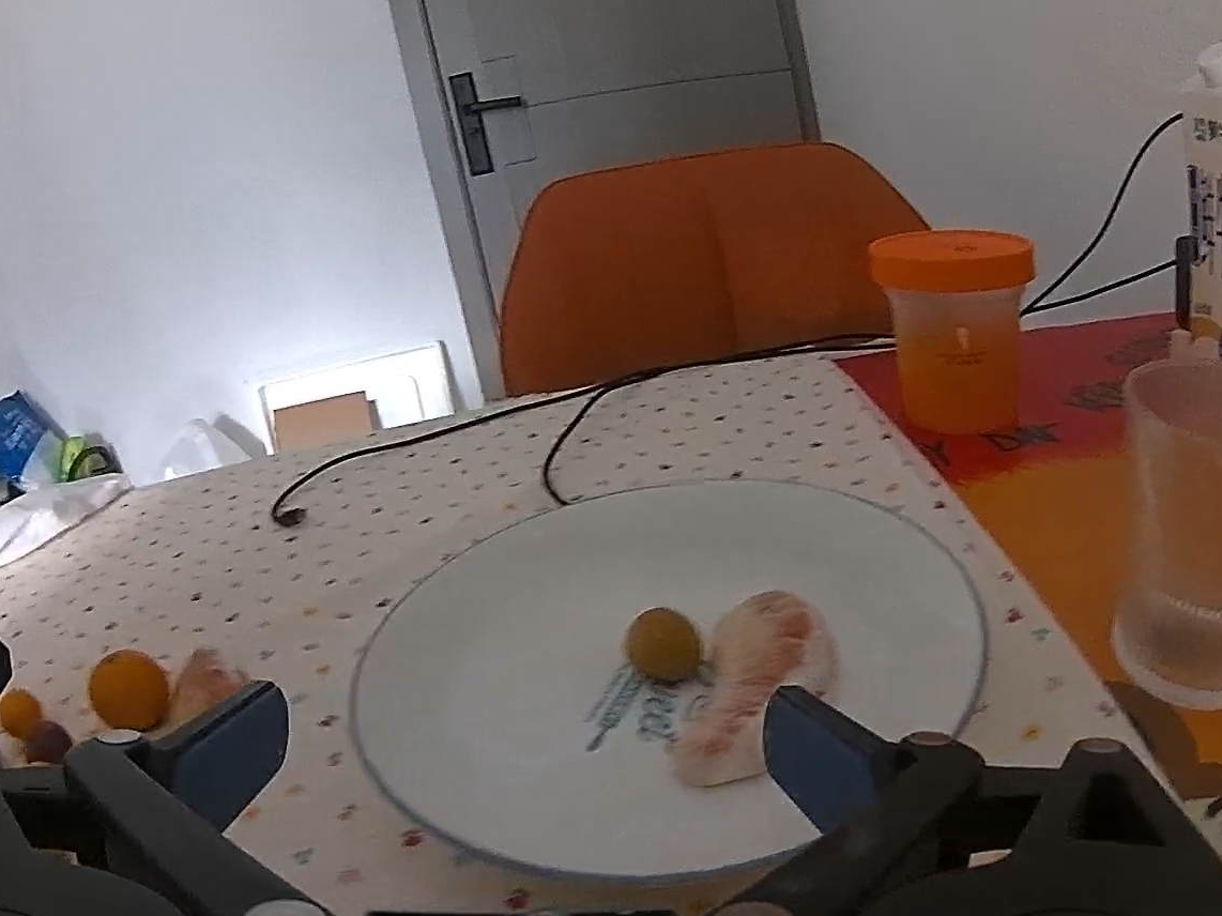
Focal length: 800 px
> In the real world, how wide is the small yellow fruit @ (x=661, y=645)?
1.0 inches
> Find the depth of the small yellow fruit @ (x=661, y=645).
10.6 inches
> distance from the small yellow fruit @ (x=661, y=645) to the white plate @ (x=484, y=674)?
2.6 inches
